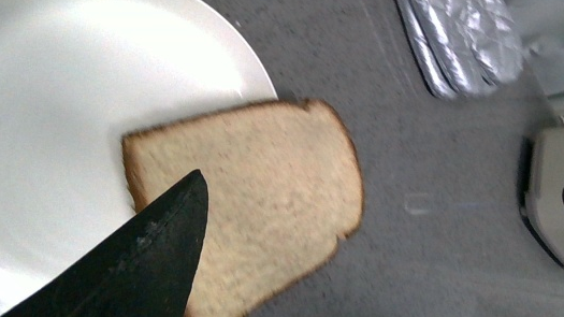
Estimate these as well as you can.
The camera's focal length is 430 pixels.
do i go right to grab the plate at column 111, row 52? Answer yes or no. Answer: no
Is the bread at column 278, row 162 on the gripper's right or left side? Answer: To reach the bread at column 278, row 162, the hand has to go left.
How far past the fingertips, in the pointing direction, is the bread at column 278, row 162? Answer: Along where the gripper points, the separation between its tips and the bread at column 278, row 162 is 0.123m.
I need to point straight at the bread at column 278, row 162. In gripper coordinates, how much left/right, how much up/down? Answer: The in-plane displacement from the gripper axis to the bread at column 278, row 162 amounts to 0.047m to the left and 0.089m down.
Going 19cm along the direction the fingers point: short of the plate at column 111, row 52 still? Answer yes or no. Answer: no
